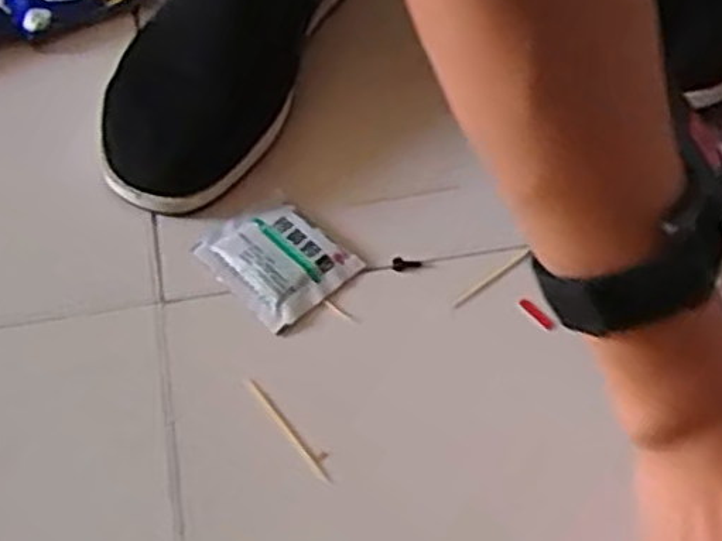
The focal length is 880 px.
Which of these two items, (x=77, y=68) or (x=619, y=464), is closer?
(x=619, y=464)

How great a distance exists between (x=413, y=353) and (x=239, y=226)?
0.11 m

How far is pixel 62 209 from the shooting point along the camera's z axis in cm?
49.1

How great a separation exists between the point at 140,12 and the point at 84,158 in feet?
0.32

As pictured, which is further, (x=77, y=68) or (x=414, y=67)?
(x=414, y=67)

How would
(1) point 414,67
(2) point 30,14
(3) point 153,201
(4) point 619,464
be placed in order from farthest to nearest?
(1) point 414,67 > (2) point 30,14 > (3) point 153,201 > (4) point 619,464

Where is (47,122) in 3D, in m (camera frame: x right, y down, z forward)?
(-0.178, -0.084, 0.502)

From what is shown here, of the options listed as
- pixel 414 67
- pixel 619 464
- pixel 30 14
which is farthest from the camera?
pixel 414 67

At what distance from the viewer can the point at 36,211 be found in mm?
487

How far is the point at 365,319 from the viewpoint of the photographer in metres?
0.43

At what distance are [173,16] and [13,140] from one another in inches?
4.46

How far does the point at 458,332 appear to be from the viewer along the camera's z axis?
429 millimetres

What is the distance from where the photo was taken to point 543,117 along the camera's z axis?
0.24m

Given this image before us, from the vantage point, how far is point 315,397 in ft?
1.38

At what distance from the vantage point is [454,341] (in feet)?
1.40

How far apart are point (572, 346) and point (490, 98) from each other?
0.686 feet

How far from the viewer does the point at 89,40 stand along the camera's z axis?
0.52 metres

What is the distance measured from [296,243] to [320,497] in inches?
4.90

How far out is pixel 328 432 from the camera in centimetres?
41.8

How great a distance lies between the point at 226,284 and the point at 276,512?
0.11m

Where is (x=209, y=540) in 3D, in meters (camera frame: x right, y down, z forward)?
(-0.070, 0.125, 0.406)

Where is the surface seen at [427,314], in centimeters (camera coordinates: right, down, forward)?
(3.3, 2.2, 43.2)
